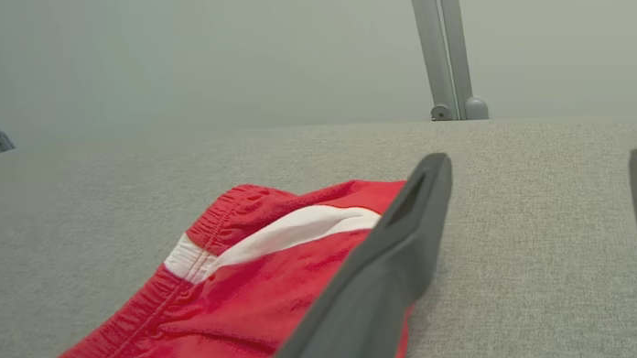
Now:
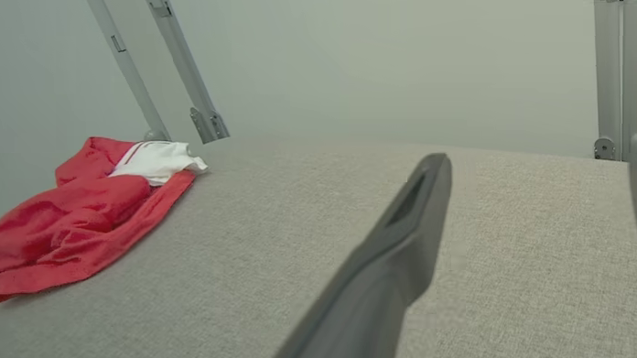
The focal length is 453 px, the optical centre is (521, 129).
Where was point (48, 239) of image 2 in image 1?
out of view
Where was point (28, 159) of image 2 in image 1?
out of view
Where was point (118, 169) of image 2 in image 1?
out of view
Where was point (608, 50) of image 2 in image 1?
[428, 21]
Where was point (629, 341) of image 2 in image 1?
hidden
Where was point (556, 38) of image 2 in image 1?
[375, 12]
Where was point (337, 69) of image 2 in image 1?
[141, 64]
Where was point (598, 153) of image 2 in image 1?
[435, 121]
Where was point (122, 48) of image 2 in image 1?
out of view
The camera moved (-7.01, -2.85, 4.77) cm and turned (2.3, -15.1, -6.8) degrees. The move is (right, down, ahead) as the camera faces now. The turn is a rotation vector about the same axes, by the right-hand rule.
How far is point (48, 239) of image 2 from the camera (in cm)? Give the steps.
Same point in image 1: out of view, so can't triangulate
Depth: about 38.5 cm
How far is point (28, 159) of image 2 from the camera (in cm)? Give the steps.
Same point in image 1: out of view, so can't triangulate
Depth: about 79.4 cm
